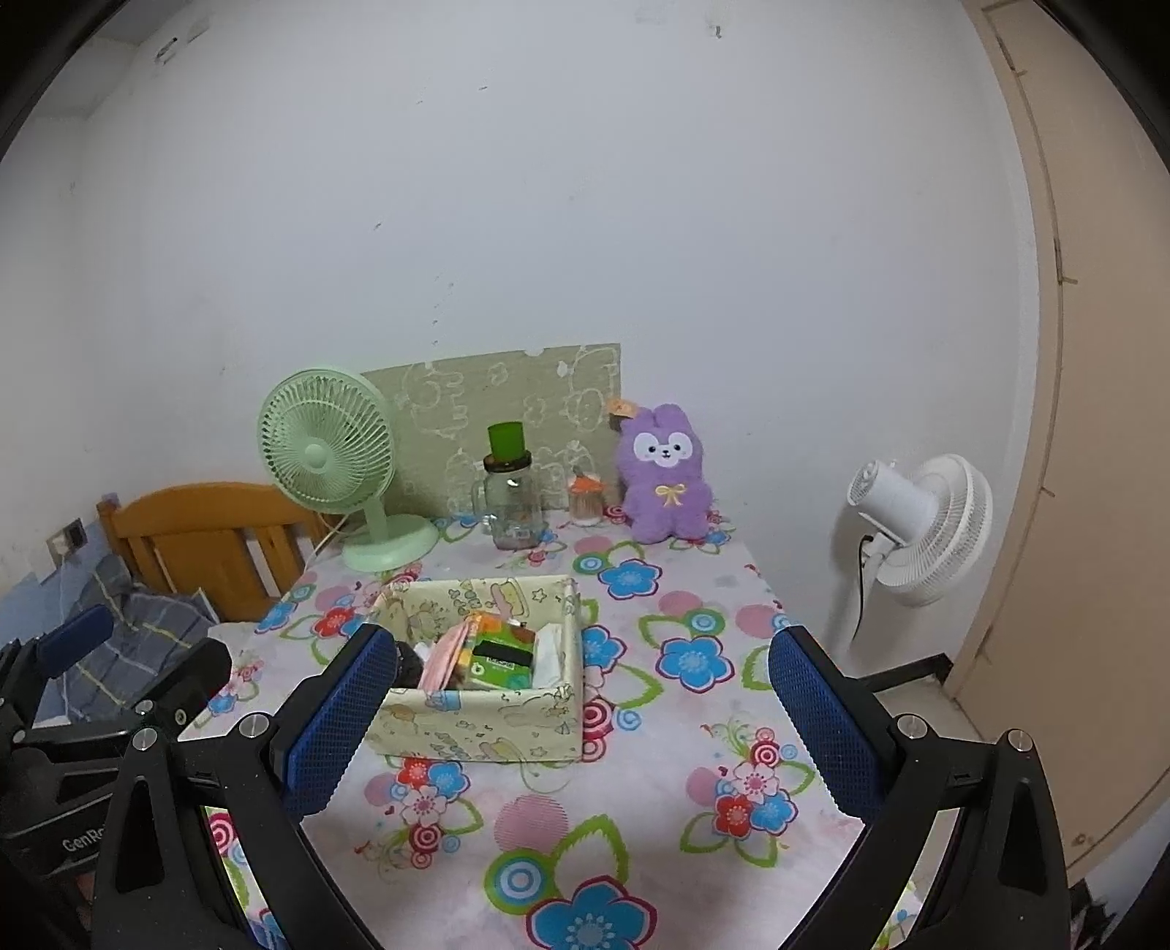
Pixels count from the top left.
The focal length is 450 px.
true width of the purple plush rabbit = 5 in
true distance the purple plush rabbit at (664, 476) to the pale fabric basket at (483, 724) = 18 in
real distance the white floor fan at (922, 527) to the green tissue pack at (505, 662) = 27 in
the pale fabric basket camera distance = 12 in
